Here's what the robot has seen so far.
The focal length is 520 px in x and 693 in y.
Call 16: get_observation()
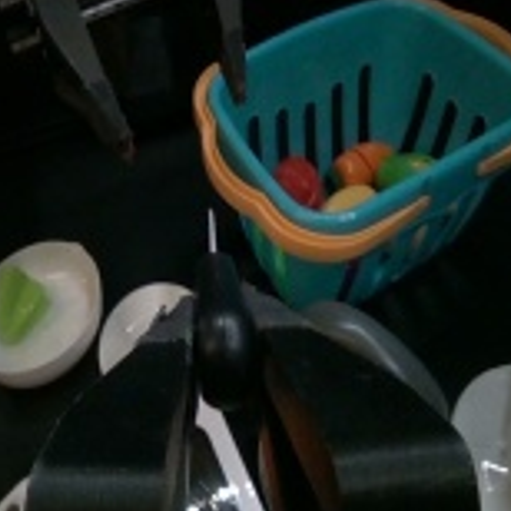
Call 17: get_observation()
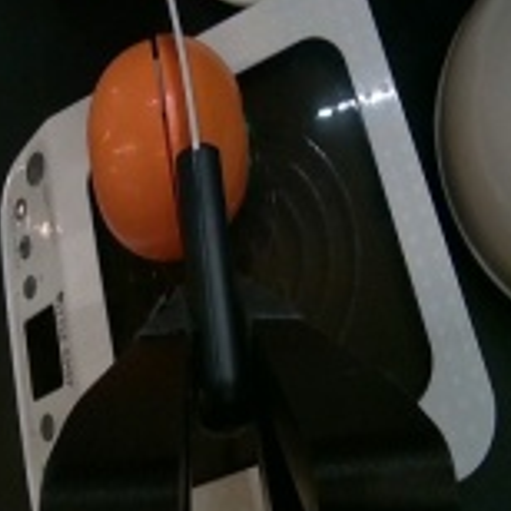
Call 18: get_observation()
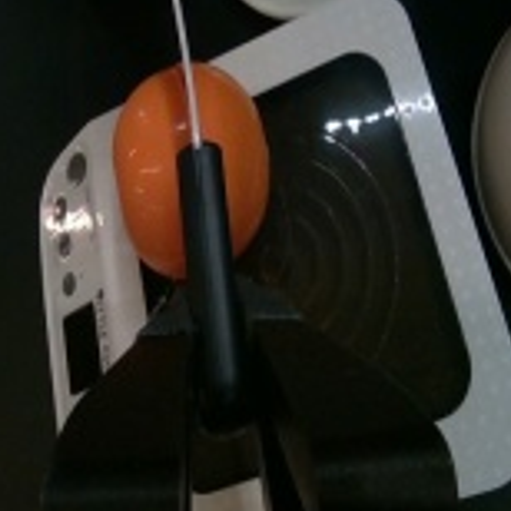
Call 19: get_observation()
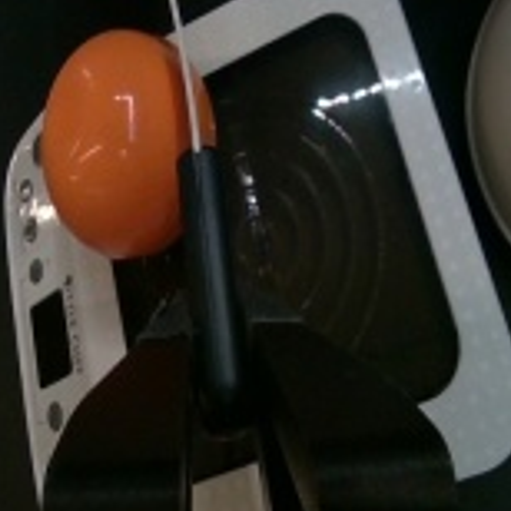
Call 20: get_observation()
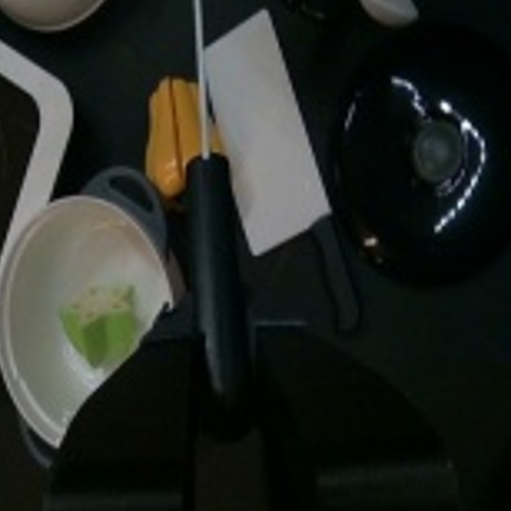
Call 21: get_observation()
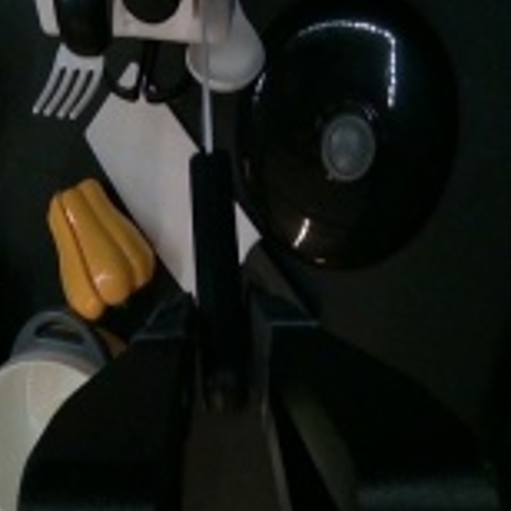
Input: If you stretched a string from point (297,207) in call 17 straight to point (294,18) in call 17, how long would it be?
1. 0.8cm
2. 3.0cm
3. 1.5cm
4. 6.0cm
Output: 4.
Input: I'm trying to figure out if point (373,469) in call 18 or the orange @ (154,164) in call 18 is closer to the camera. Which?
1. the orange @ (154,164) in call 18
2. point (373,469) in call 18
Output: 2.
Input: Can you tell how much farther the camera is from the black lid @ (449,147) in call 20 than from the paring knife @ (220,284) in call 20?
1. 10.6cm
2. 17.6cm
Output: 2.
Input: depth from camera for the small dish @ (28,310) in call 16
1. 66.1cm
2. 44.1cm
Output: 2.
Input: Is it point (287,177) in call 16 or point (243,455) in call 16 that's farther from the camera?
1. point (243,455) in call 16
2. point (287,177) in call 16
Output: 2.
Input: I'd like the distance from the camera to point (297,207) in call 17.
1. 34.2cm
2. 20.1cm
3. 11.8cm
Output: 2.
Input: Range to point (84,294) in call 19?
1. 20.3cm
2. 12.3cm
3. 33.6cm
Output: 1.
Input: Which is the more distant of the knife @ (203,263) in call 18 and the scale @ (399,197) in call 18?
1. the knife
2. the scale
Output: 2.
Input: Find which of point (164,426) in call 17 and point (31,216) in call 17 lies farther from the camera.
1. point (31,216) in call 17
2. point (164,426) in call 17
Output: 1.
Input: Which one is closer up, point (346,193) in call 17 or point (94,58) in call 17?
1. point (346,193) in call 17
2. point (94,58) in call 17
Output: 1.
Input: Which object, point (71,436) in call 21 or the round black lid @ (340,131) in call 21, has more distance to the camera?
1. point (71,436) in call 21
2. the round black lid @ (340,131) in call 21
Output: 2.
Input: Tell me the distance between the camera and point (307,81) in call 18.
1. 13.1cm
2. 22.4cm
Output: 2.
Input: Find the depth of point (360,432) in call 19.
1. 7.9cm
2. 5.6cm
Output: 1.
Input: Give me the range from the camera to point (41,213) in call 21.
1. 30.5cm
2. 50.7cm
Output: 1.
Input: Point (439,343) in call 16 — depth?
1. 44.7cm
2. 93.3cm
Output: 1.
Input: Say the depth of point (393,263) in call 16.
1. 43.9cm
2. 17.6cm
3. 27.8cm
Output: 1.
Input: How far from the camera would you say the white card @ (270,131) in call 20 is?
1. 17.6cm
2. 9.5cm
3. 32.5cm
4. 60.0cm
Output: 3.
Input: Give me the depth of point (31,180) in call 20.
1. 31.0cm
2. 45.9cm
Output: 1.
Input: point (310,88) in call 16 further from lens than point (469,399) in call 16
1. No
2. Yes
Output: 2.
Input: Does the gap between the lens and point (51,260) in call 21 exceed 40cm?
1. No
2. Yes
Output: 1.
